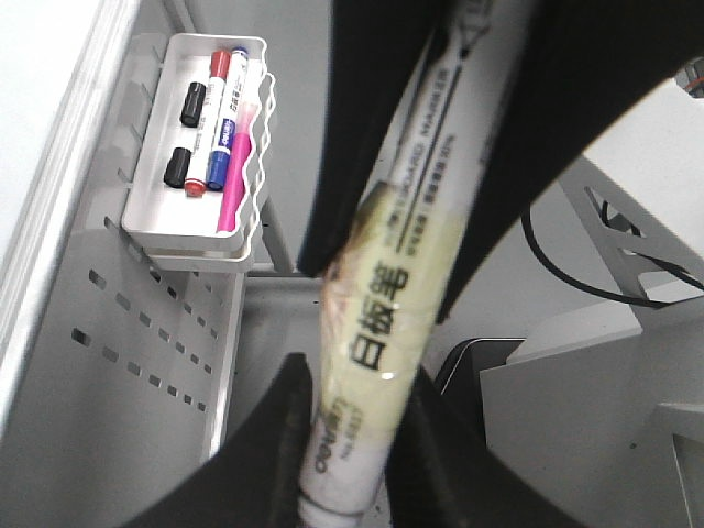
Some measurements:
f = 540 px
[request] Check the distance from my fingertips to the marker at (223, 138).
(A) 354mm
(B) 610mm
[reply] (A)
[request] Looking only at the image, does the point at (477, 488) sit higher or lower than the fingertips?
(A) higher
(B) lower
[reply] (B)
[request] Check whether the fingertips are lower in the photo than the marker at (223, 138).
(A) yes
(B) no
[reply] (A)
